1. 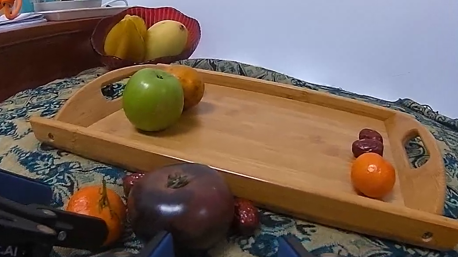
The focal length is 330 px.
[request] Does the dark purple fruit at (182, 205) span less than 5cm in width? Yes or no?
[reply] No
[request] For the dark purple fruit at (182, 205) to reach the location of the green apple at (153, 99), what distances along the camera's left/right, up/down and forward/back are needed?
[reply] 4.1cm left, then 8.0cm up, then 10.5cm forward
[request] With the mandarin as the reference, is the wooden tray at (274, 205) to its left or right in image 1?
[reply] Right
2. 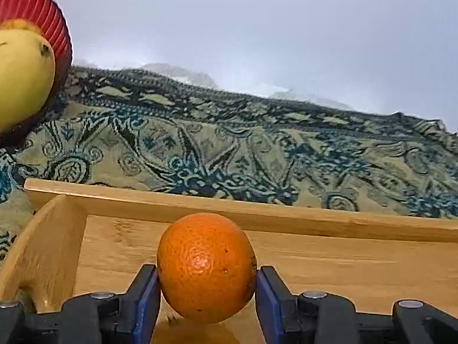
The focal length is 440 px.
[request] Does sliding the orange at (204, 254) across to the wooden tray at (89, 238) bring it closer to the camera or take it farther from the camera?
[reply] Farther
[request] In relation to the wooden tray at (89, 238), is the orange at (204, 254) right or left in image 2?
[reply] Right
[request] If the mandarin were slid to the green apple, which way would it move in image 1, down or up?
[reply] Up
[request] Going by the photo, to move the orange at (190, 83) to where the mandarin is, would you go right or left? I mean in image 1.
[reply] Left
